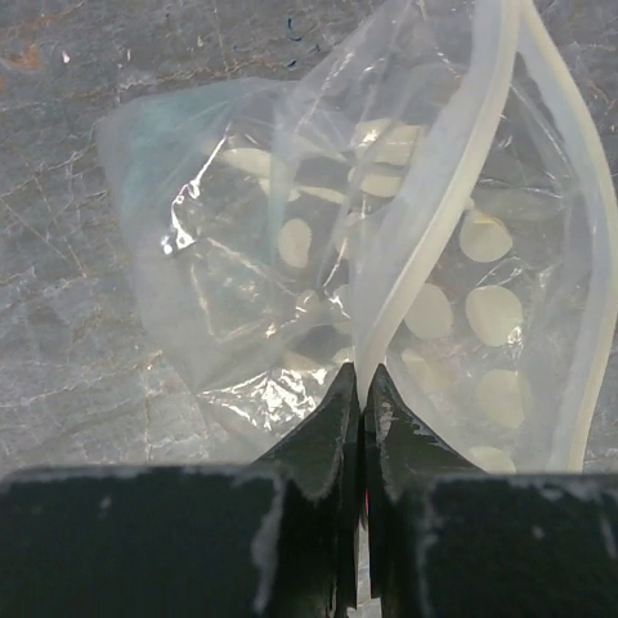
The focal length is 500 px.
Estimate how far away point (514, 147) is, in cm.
30.9
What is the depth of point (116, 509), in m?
0.032
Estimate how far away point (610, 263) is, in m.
0.334
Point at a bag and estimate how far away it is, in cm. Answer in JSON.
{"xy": [365, 205], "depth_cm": 30.1}
